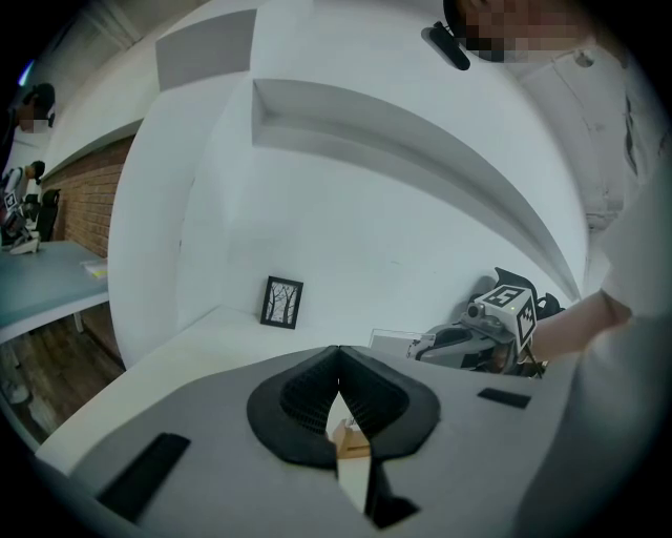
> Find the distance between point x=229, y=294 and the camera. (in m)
Maybe 0.467 m.
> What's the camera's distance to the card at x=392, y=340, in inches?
Its depth is about 6.5 in.
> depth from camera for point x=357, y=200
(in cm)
The depth is 49.0 cm.
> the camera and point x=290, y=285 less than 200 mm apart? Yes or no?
No.
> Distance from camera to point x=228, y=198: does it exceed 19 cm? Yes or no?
Yes.
